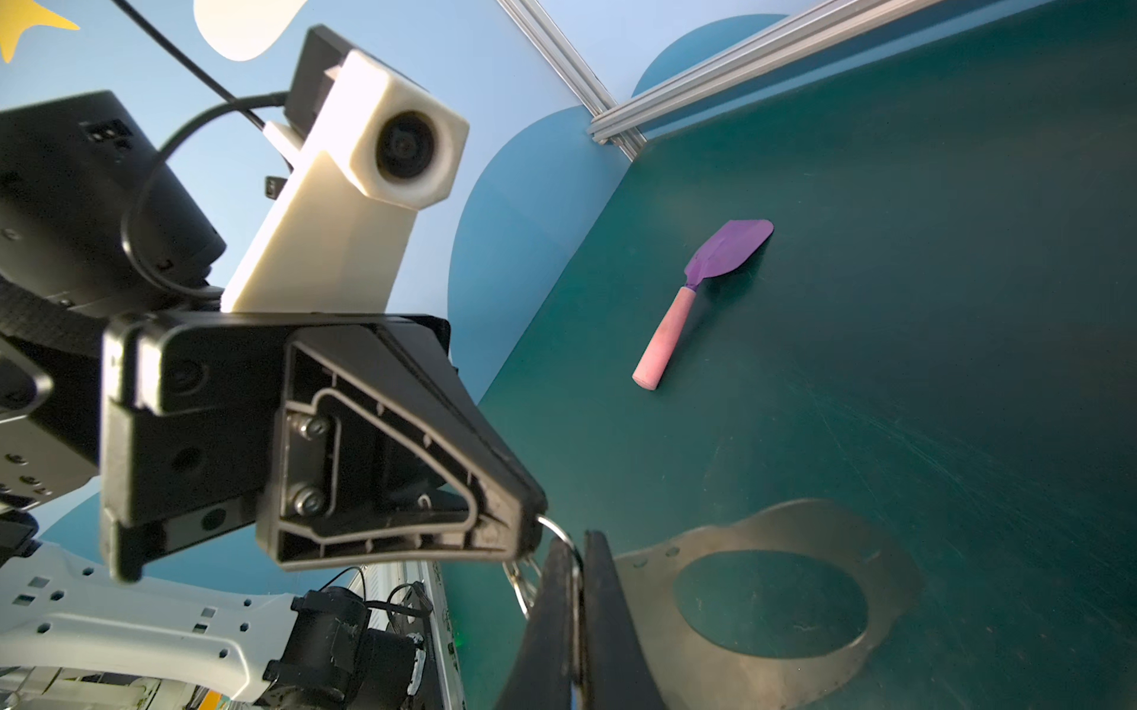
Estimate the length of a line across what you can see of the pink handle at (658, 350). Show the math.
Actual span ≈ 10.3 cm
Endpoints: (641, 386), (690, 288)
Apparent span = √((690 - 641)² + (386 - 288)²) = 110 px
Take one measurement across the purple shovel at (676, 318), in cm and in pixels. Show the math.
Actual span ≈ 19.6 cm
Endpoints: (633, 377), (751, 220)
Apparent span = √((751 - 633)² + (377 - 220)²) = 196 px
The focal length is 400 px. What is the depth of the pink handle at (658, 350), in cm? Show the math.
Distance = focal length · actual span / apparent span = 400 · 10.3 / 110 = 37.5 cm
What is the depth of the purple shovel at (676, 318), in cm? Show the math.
Distance = focal length · actual span / apparent span = 400 · 19.6 / 196 = 40.0 cm
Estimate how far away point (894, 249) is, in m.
0.295
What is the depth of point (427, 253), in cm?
65.2
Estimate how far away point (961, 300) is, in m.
0.246
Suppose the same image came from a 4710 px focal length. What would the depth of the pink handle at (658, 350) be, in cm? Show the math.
Distance = focal length · actual span / apparent span = 4710 · 10.3 / 110 = 441.0 cm
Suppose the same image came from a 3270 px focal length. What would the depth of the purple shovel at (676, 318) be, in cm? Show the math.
Distance = focal length · actual span / apparent span = 3270 · 19.6 / 196 = 327.0 cm
